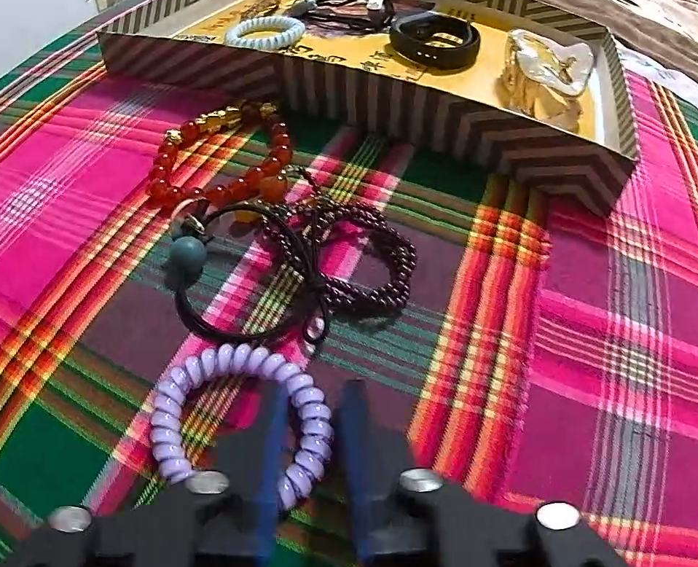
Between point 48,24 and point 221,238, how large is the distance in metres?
1.485

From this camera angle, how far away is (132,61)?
0.776 feet

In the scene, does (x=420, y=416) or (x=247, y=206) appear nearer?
(x=420, y=416)

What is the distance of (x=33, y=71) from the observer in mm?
273

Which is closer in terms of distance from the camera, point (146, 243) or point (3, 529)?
point (3, 529)

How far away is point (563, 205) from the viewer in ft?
0.627

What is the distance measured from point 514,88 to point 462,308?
148mm

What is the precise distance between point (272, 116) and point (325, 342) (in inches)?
4.86

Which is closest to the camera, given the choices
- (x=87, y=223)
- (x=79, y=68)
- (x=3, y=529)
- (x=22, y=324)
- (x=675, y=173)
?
(x=3, y=529)

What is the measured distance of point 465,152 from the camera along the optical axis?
0.647 feet

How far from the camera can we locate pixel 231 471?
0.082 meters

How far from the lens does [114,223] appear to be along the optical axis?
16.9 cm

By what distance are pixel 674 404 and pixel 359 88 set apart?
188mm

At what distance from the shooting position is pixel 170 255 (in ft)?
0.495

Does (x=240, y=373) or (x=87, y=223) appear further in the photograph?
(x=87, y=223)

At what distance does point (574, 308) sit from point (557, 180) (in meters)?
0.064

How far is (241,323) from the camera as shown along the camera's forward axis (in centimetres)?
14.4

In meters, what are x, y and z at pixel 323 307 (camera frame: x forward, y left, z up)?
(0.147, 0.008, -0.008)

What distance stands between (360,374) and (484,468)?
0.048 metres

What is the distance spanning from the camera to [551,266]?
0.167 m

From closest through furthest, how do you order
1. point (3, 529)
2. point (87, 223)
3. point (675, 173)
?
1. point (3, 529)
2. point (87, 223)
3. point (675, 173)

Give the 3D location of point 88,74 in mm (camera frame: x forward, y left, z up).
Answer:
(259, 185, 153)

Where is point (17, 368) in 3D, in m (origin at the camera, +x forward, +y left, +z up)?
(0.125, 0.116, -0.031)
